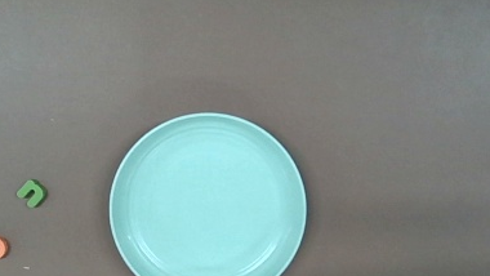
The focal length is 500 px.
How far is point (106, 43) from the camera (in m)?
0.50
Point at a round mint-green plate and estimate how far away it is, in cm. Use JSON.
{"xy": [206, 192], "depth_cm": 52.0}
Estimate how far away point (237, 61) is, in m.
0.50
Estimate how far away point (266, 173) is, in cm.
51.2
